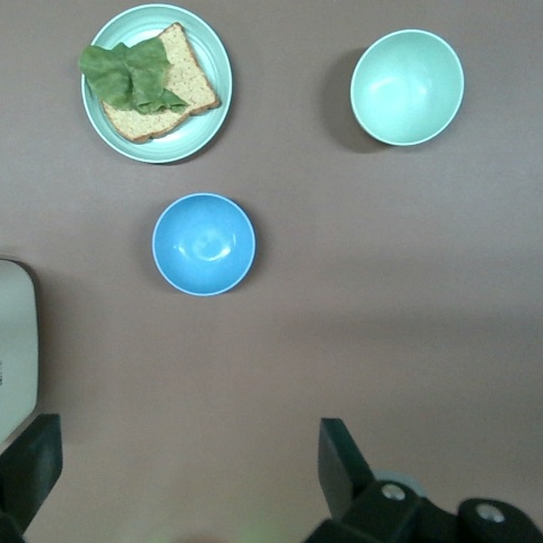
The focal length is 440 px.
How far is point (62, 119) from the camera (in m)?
0.61
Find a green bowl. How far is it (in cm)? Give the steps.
Pixel: (407, 84)
Edge pixels: (407, 29), (407, 145)
Size in pixels = 145 - 29 = 116 px
Actual size ~ 13.6 cm
Depth = focal length * actual size / size in pixels = 440 * 13.6 / 116 = 51.6 cm
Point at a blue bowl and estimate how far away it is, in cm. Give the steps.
Pixel: (204, 238)
Edge pixels: (152, 244), (255, 244)
Size in pixels = 255 - 152 = 103 px
Actual size ~ 13.7 cm
Depth = focal length * actual size / size in pixels = 440 * 13.7 / 103 = 58.5 cm
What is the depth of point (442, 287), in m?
0.62
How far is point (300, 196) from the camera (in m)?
0.61
